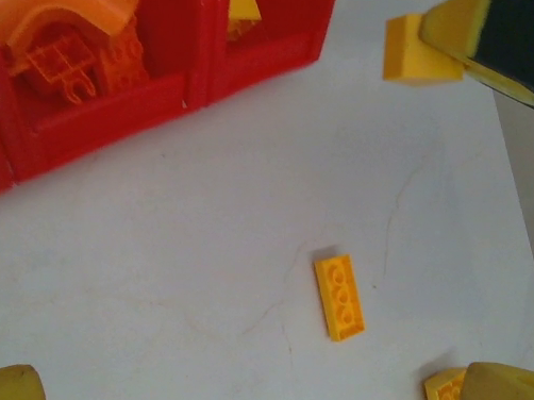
Query: What size is the yellow brick at pixel column 339, row 294 along its longest edge? Use a full sentence.
Result: A ruler laid along the yellow brick at pixel column 339, row 294 would read about 2.5 inches.
Query: Looking at this photo, what's the depth of the orange arch? Tell me briefly.
Result: The depth of the orange arch is 7.6 inches.
Query: Which is further into the scene, the orange lego at pixel column 119, row 68 or the yellow brick at pixel column 339, row 294? Use a full sentence.
Result: Of the orange lego at pixel column 119, row 68 and the yellow brick at pixel column 339, row 294, the more remote from the camera is the yellow brick.
